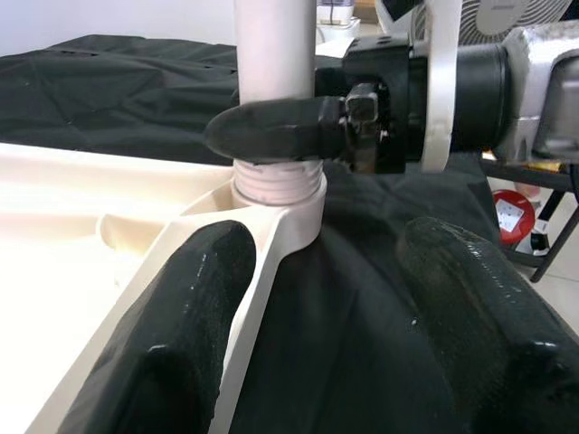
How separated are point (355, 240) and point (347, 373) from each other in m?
0.09

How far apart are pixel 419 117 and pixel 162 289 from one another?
0.13 metres

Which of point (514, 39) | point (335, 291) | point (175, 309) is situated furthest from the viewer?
point (335, 291)

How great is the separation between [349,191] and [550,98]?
0.15 meters

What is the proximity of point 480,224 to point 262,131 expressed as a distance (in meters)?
0.17

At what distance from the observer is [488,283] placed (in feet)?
0.21

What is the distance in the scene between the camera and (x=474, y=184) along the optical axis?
0.948 ft

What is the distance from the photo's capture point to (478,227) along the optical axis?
0.25 m

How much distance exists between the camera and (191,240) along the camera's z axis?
0.08 meters

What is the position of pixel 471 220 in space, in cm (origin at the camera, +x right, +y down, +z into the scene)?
(12.6, 0.2, 25.5)

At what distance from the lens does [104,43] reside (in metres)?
0.52

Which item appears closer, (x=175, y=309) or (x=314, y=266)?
(x=175, y=309)

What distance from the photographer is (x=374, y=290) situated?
20.4 centimetres

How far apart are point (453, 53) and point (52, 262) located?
22.1cm

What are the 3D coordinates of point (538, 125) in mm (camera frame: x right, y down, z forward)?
(98, -37, 145)

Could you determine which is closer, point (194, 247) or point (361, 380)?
point (194, 247)

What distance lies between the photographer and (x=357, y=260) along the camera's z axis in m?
0.22

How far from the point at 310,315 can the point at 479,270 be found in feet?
0.43

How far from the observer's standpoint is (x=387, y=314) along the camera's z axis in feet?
0.62

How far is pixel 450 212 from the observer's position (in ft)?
0.86

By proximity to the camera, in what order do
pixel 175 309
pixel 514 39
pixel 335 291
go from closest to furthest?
pixel 175 309, pixel 514 39, pixel 335 291

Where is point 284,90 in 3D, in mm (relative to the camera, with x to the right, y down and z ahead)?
(-3, -61, 176)

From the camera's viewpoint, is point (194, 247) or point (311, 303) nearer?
point (194, 247)
